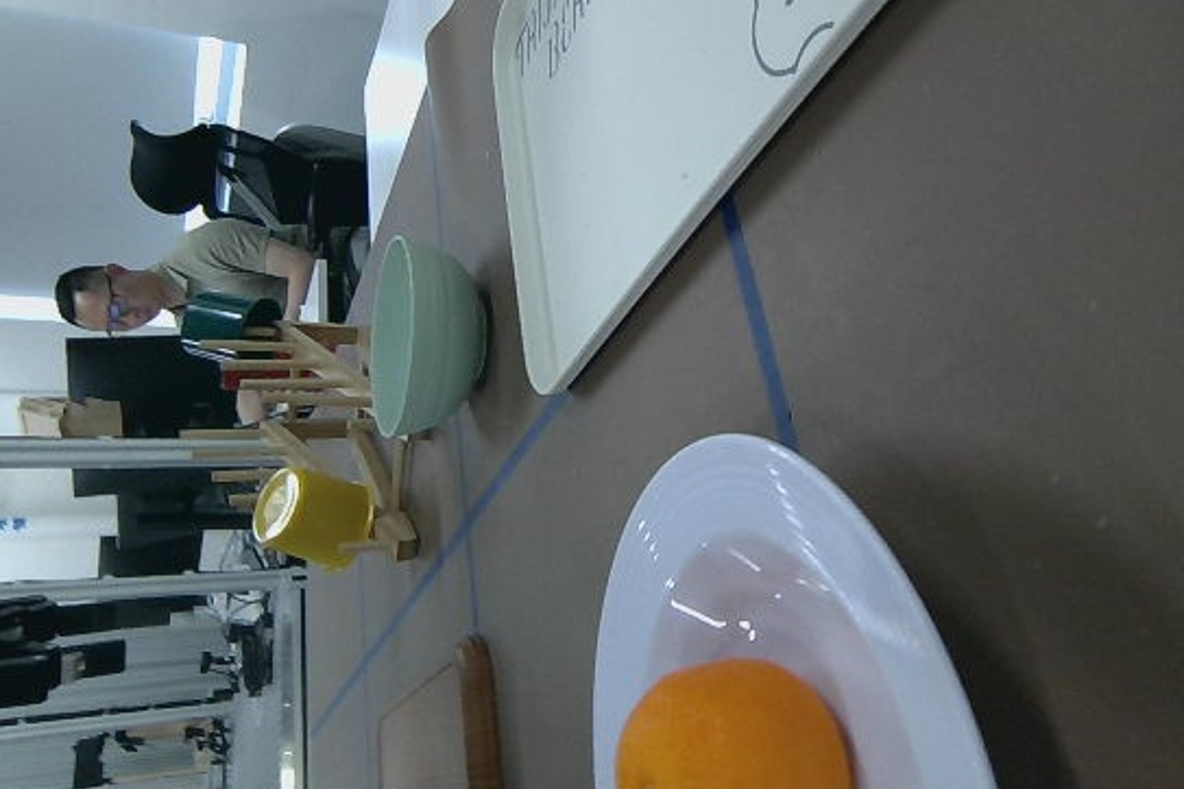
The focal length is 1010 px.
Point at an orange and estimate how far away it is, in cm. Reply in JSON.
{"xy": [731, 729], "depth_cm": 27.8}
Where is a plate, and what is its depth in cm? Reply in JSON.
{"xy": [746, 559], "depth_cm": 31.8}
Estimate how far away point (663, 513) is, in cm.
34.7
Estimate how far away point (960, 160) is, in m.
0.276
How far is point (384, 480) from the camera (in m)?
0.897
